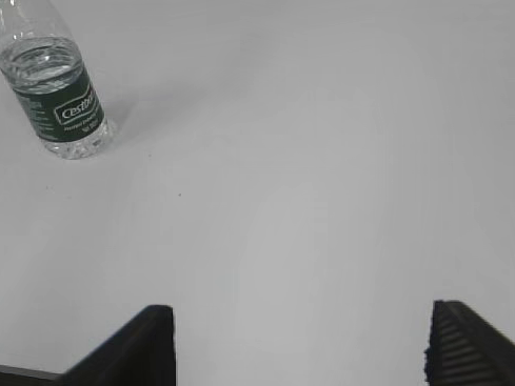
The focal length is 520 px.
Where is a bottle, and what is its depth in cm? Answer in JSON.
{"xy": [37, 53], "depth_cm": 38.5}
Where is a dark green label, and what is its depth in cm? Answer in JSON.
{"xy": [67, 115], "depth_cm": 42.4}
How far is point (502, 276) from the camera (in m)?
0.403
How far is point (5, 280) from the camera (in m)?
0.390
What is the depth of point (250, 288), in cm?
39.0
